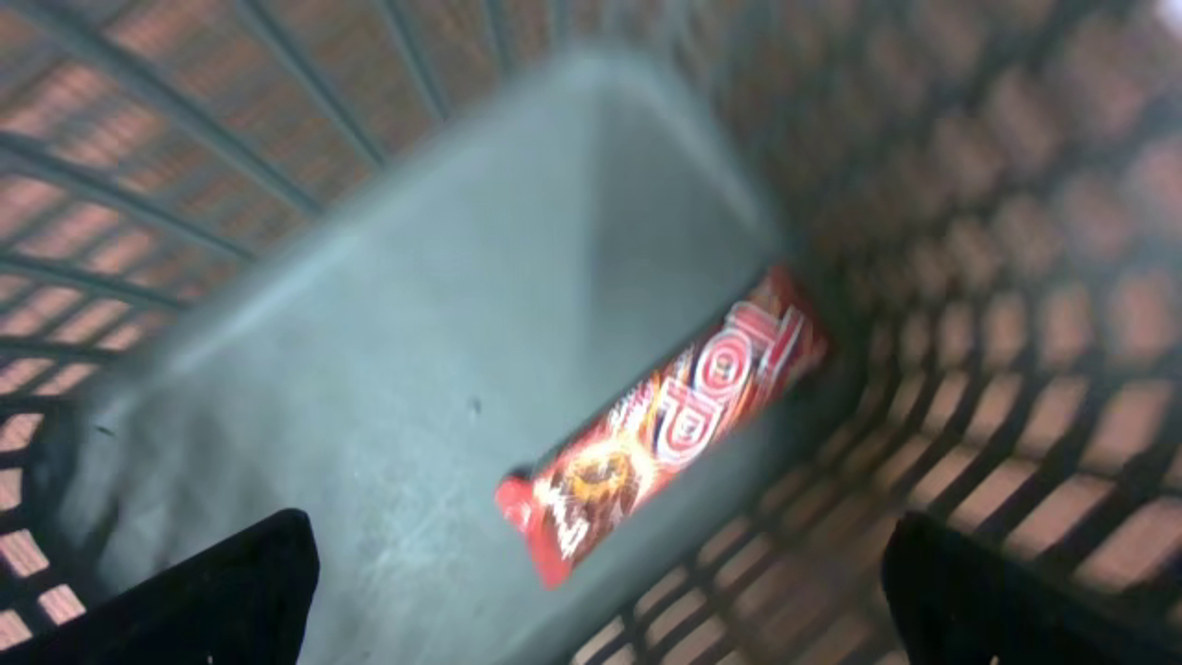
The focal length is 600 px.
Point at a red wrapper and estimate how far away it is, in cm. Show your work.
Position in the image: (748, 357)
Endpoints: (524, 537), (809, 311)
Span in the image = √((809 − 524)² + (537 − 311)²) = 364 px
Physical span ≈ 17.3 cm
Depth = focal length × physical span ÷ span in the image = 600 × 17.3 ÷ 364 = 28.5 cm
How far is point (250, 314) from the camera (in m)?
0.282
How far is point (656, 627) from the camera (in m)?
0.247
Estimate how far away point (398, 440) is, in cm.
28.4
